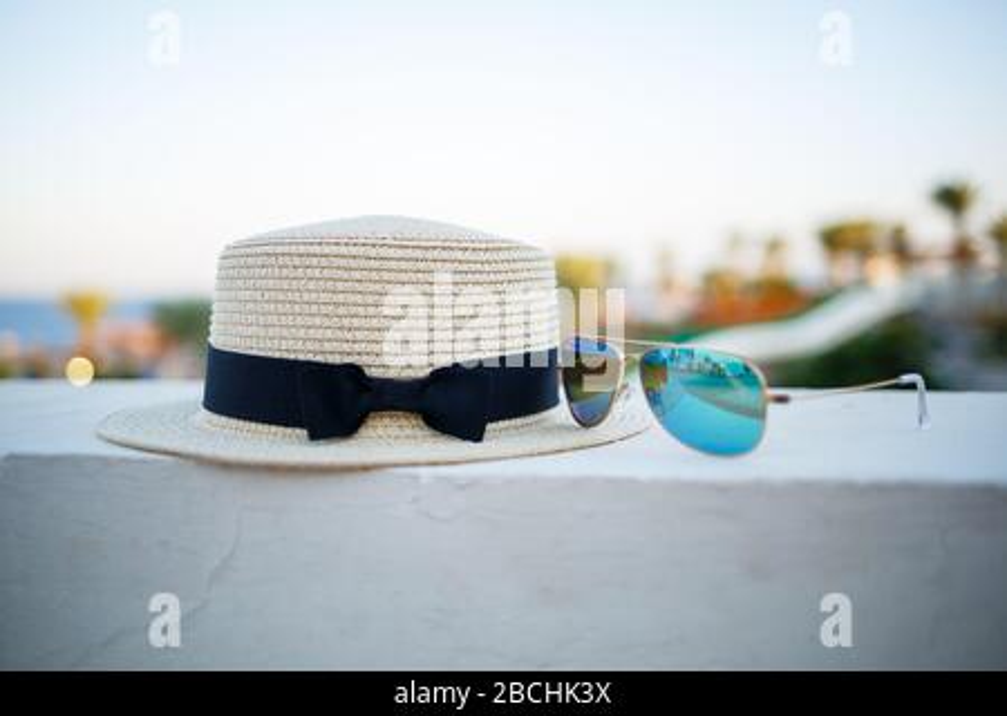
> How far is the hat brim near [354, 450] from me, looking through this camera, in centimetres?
The camera depth at the hat brim near [354, 450] is 65.5 centimetres.
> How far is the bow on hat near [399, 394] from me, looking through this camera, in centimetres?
The camera depth at the bow on hat near [399, 394] is 67.7 centimetres.
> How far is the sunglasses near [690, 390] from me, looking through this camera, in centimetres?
The camera depth at the sunglasses near [690, 390] is 68.6 centimetres.
